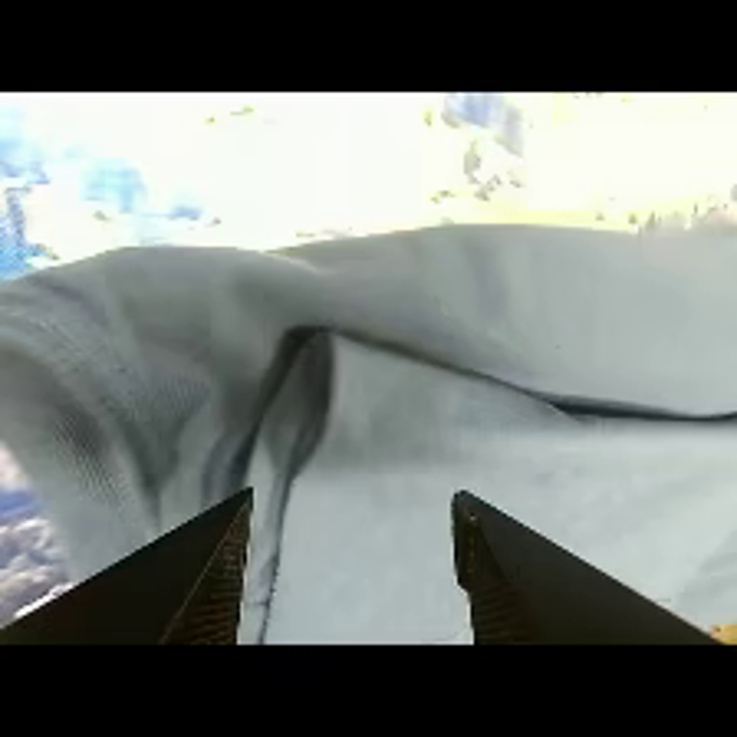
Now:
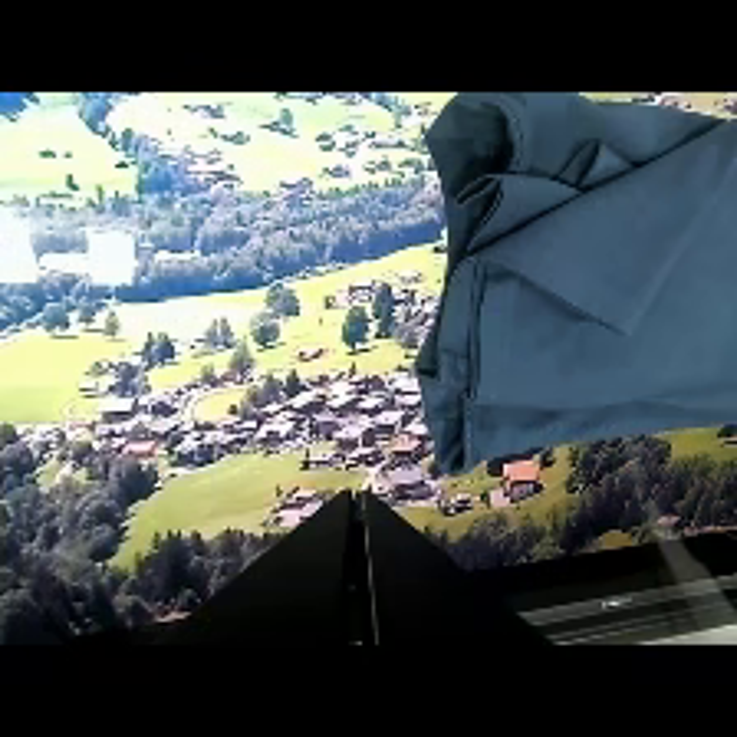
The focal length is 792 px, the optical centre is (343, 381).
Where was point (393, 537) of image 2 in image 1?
on the gripper
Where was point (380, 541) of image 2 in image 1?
on the gripper
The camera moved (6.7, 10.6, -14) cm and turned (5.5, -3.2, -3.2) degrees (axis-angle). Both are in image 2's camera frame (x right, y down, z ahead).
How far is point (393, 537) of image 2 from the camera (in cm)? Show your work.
In image 1: it moves with the camera, so can't triangulate
Estimated depth ≈ 13.5 cm
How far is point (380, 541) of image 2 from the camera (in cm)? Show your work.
In image 1: it moves with the camera, so can't triangulate
Estimated depth ≈ 13.5 cm
